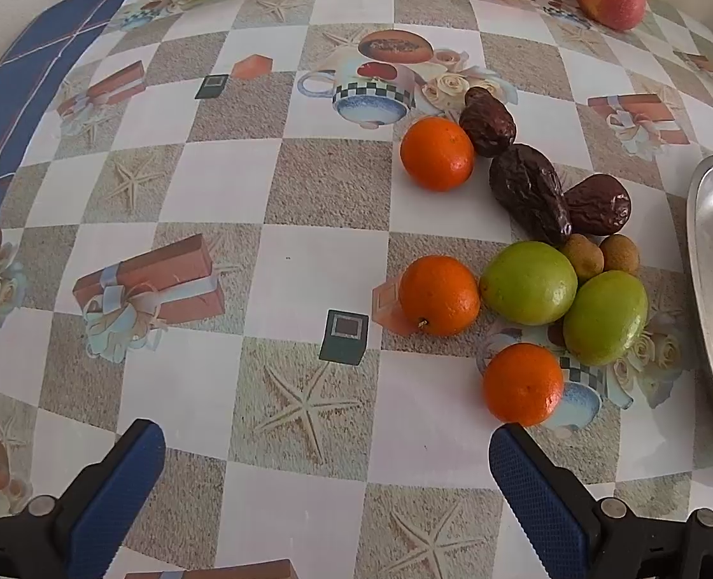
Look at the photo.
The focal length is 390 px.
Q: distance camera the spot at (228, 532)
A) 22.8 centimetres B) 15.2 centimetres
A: B)
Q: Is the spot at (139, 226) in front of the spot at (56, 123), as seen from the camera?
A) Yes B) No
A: A)
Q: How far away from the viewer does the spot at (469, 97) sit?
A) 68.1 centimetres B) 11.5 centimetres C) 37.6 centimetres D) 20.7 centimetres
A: D)
